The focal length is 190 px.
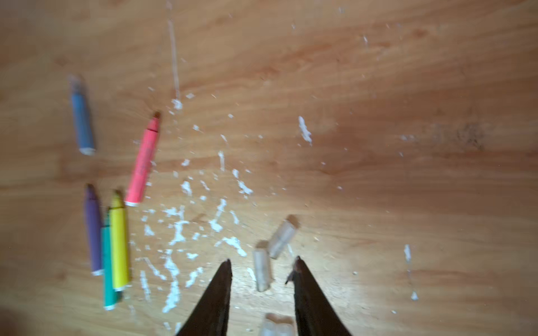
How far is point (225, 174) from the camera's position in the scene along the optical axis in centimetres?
22.6

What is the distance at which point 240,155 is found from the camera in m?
0.222

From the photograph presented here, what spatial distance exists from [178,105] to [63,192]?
255 mm

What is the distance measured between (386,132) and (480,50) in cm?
9.7

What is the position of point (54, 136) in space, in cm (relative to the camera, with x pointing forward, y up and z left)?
(33.7, 4.5, 37.3)

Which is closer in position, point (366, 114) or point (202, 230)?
point (366, 114)

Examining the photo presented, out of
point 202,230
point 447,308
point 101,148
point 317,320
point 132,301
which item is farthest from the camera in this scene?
point 101,148

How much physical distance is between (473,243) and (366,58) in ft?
0.581

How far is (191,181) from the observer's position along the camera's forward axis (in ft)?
0.786

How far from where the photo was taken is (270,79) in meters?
0.220

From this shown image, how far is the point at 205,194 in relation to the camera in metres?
0.232

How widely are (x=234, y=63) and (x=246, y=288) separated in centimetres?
24.8

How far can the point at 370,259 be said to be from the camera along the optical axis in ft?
0.567

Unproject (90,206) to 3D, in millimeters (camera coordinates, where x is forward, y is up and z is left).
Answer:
(274, -61, 251)

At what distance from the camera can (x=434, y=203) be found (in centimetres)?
16.3

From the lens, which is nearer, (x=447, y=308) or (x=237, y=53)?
(x=447, y=308)

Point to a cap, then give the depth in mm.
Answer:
[261, 272], 199 mm

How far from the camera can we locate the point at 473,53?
165mm
